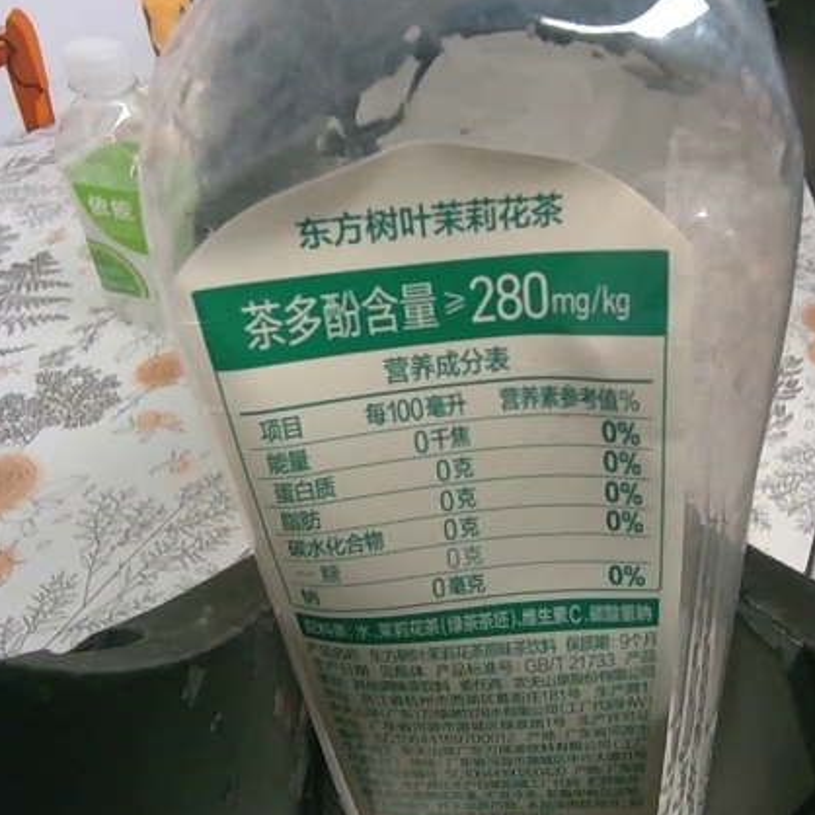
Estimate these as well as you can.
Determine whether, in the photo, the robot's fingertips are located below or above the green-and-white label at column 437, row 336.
The robot's fingertips appear below the green-and-white label at column 437, row 336 in the photo.
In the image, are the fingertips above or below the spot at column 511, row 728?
In the image, the fingertips are above the spot at column 511, row 728.
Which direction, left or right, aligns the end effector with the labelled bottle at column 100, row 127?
I'm going with left.
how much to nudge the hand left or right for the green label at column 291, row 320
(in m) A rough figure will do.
Looks like 0.02 meters left.
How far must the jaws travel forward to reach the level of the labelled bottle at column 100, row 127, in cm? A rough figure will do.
Around 28 centimeters to go.
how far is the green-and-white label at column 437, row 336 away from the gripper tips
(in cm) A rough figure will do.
approx 9 centimeters
